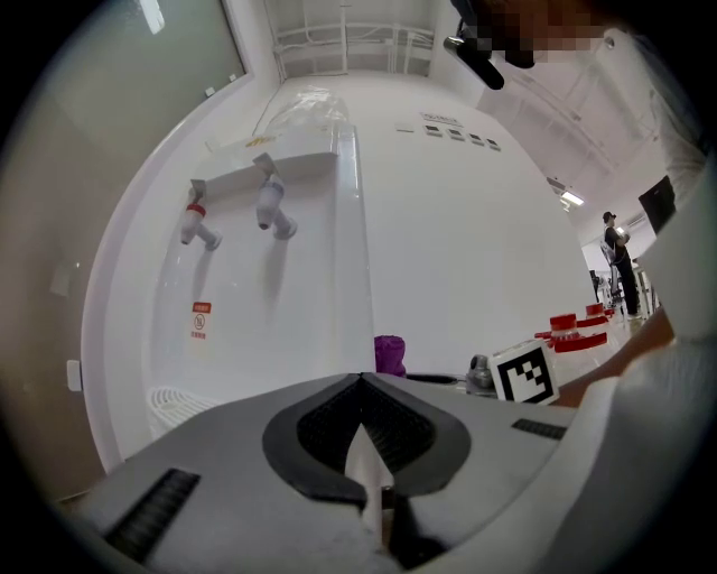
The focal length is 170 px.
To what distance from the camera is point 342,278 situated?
143 mm

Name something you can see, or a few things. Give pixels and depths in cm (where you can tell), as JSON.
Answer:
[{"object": "red tap", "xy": [196, 223]}, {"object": "pale tap", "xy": [270, 207], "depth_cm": 13.8}, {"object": "white water dispenser", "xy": [279, 302]}]

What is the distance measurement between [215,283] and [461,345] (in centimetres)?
52.4

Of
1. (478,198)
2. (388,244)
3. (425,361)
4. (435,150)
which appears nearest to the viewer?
(425,361)

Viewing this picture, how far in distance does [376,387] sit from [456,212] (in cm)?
62.8

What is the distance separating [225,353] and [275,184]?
0.186 metres

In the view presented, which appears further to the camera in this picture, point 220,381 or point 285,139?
point 285,139

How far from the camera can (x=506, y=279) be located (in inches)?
17.72

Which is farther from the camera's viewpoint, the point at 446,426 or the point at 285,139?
the point at 285,139

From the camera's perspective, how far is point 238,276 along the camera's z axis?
6.81 inches

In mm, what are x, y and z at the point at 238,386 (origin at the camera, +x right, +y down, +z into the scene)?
(-127, 104, 140)

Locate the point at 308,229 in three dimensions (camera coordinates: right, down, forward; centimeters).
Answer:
(-5.9, -6.8, 18.7)

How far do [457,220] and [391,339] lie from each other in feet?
1.676

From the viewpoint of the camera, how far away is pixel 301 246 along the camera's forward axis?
0.181m

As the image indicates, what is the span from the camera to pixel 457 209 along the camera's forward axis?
20.44 inches

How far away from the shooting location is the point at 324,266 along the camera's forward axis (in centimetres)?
17.3

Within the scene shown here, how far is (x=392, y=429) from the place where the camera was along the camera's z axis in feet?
0.229

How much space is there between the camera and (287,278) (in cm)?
17.1
